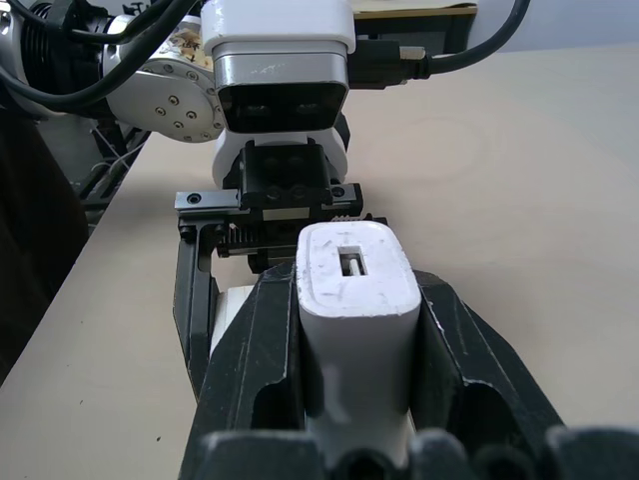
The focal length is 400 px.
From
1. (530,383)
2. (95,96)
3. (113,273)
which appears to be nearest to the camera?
(530,383)

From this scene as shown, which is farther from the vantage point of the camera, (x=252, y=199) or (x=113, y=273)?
(x=113, y=273)

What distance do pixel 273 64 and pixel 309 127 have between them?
4.6 centimetres

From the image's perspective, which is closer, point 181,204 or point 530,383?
point 530,383

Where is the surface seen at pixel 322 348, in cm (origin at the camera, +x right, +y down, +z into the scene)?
(0.1, 1.9, 6.8)

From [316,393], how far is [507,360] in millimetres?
34

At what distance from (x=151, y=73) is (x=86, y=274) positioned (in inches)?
5.17

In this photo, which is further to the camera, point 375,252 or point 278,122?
point 278,122

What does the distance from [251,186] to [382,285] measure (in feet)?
0.317

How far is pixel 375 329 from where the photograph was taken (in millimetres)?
67

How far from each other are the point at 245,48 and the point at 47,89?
0.573ft

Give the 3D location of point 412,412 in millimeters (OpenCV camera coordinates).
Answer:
(19, 33, 75)

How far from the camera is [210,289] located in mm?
142

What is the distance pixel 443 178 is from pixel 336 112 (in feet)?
0.607

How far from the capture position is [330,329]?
0.217ft

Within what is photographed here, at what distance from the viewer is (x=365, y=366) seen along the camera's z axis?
71mm

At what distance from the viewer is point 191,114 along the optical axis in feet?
0.756

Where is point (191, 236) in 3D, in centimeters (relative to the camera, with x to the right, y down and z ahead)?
(-4.9, -0.1, 15.6)

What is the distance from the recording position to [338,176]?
0.673 feet

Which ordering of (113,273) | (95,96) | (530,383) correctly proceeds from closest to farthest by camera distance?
(530,383)
(95,96)
(113,273)

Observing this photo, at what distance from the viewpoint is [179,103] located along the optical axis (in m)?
0.223

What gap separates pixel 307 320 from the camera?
0.220ft

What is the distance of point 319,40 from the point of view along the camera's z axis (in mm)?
116
